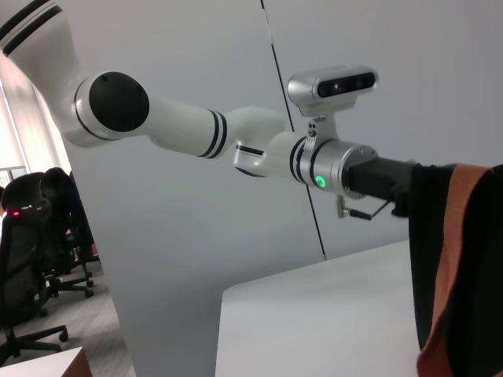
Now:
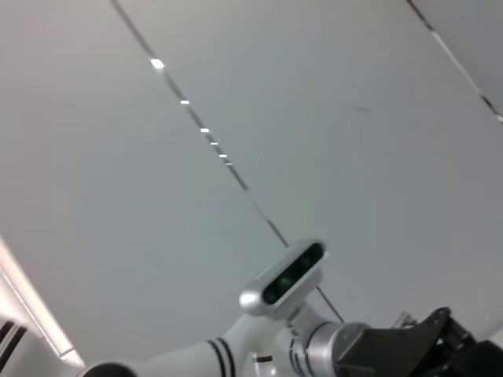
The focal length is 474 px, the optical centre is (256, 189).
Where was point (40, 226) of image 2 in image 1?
out of view
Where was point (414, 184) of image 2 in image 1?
[417, 82]
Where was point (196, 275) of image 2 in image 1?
[192, 85]
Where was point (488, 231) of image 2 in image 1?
[458, 149]
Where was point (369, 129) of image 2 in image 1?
[402, 16]
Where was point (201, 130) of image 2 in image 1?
out of view
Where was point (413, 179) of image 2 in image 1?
[418, 78]
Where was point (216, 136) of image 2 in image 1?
out of view
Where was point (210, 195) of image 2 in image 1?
[232, 15]
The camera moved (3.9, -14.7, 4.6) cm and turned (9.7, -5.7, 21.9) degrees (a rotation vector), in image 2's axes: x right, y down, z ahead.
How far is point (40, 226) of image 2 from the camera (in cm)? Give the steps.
Match in image 1: out of view, so can't triangulate
Depth ~ 80.4 cm
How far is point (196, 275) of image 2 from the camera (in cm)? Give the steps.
Match in image 1: (192, 85)
Lens distortion: small
With the camera's turn undone = (192, 85) rotated by (-9.7, 5.7, -21.9) degrees = (221, 187)
Shift in y = 187 - 275 = -88 px
Pixels from centre = 187 - 189 = -2 px
Depth = (focal length * move down - pixels from centre * move ahead) / shift = (474 * (-14.7) - (-2) * 4.6) / (-88) = (-6967.8 - (-9.2)) / (-88) = -6958.6 / (-88) = 79.1 cm
